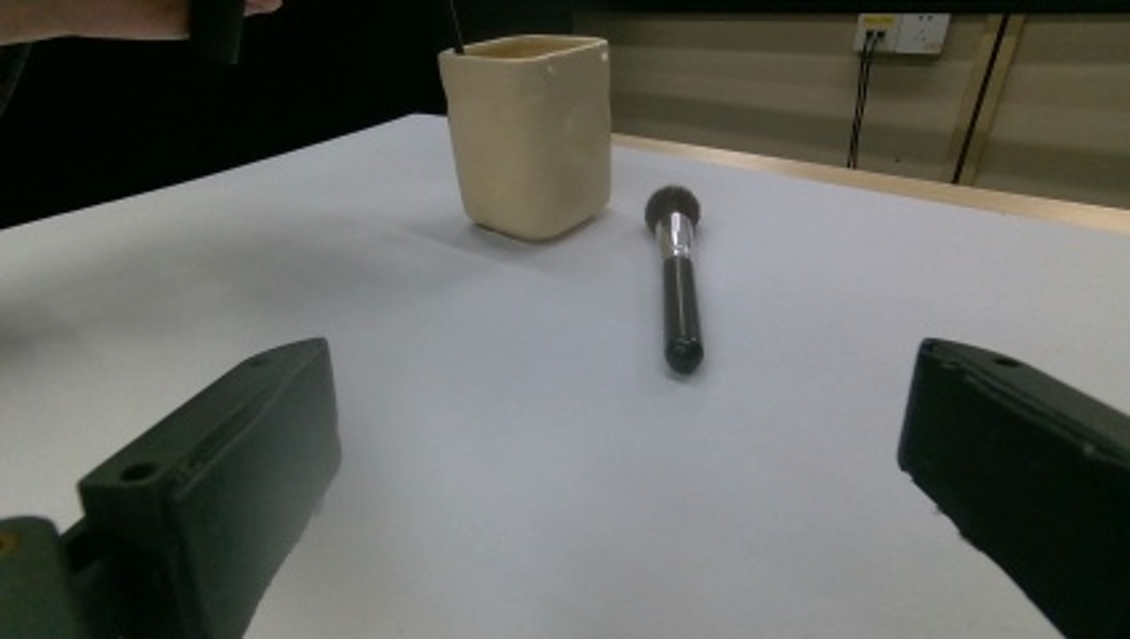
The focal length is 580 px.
| the cup near x=529, y=137 width (real) (centimeters) | 9.7 |
| 3D dist the cup near x=529, y=137 to the black-handled makeup brush near x=680, y=280 (centimeters) | 12.0 |
